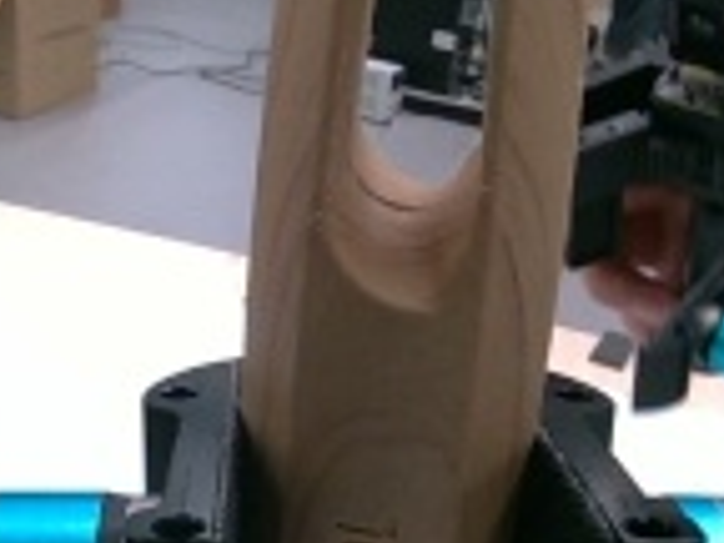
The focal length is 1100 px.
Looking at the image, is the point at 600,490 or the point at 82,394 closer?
the point at 600,490

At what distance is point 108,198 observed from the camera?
7.768 feet

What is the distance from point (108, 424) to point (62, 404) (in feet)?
0.09

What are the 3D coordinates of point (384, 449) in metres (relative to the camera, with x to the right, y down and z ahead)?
(0.002, 0.015, 0.088)

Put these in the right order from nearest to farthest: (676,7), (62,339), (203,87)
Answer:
(676,7) < (62,339) < (203,87)

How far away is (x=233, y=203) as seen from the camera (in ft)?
7.94

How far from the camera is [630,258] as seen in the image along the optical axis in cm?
36.7

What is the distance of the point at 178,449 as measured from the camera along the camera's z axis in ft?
0.29

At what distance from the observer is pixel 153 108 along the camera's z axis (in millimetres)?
2971

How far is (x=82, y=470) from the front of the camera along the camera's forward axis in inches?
17.83

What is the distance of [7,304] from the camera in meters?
0.58

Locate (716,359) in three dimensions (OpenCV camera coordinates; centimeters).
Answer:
(8.8, 2.3, 28.2)

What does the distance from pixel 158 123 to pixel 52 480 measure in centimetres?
249.4

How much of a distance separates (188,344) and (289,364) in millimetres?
488

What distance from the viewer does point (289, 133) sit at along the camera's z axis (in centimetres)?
8.4

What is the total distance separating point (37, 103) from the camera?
9.271 ft

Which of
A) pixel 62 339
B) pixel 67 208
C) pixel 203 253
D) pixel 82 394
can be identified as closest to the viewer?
pixel 82 394

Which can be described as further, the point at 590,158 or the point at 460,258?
the point at 590,158

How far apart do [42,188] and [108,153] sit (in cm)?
29.9

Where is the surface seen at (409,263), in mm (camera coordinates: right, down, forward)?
(4, 0, 87)

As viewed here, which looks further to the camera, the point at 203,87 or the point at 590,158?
the point at 203,87

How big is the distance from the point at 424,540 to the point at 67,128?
9.123 feet

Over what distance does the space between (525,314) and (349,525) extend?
23 millimetres
